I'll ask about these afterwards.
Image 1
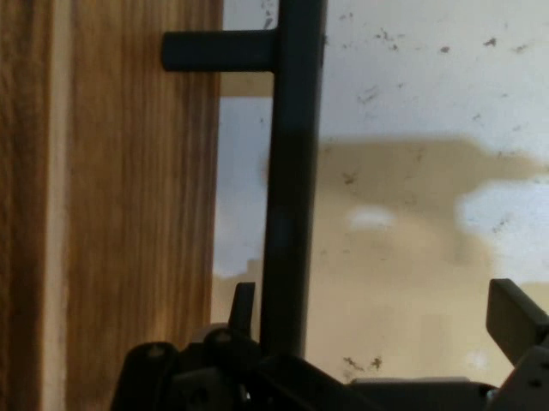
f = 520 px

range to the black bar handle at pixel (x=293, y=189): 16.7 cm
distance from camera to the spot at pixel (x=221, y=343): 12.5 cm
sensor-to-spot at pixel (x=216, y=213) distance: 25.3 cm
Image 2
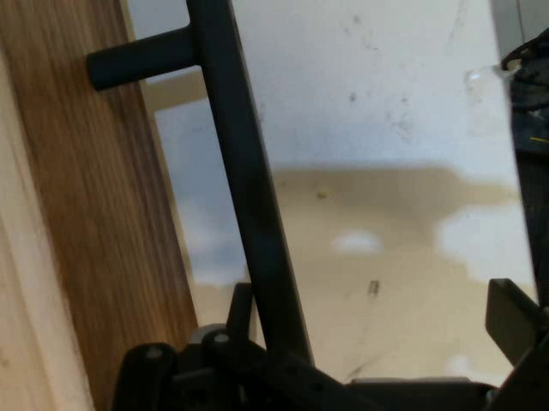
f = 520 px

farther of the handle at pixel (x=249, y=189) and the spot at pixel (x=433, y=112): The spot at pixel (x=433, y=112)
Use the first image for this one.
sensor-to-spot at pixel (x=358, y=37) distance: 23.4 cm
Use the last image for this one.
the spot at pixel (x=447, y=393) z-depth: 10.3 cm
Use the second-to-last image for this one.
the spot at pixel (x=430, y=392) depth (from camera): 10.5 cm
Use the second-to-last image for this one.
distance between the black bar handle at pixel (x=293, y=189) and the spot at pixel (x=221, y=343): 6.0 cm
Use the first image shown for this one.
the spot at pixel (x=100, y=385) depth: 15.9 cm
